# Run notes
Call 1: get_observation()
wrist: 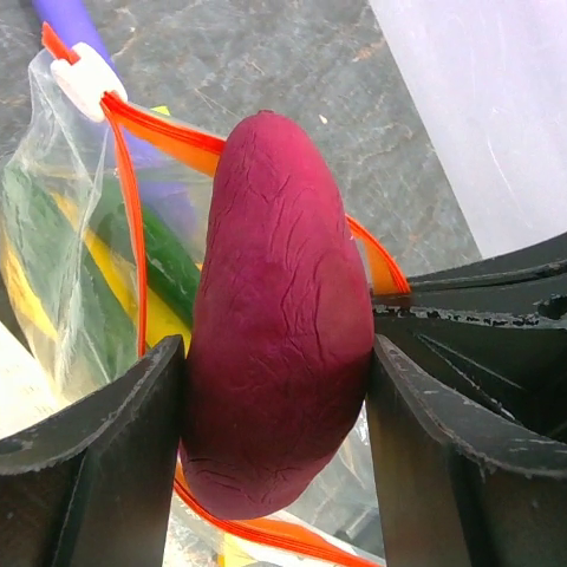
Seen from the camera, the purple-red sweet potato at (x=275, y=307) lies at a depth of 0.12 m.
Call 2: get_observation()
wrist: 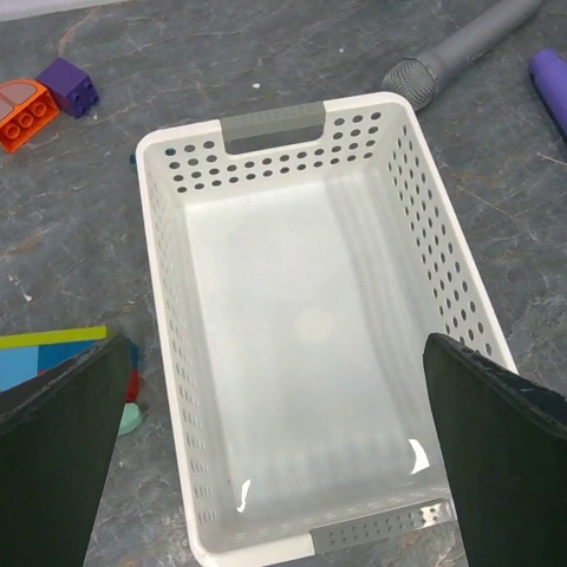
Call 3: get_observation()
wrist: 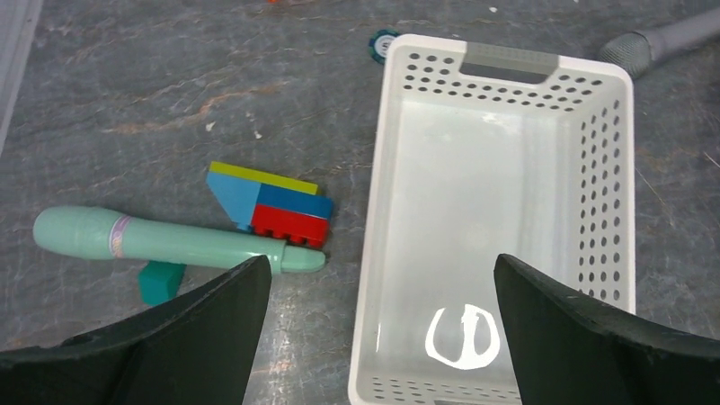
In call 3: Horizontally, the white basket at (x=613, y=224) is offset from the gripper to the right.
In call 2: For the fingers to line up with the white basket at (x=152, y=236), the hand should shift 0.08 m left.
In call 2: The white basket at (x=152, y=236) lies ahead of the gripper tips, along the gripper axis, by 0.16 m.
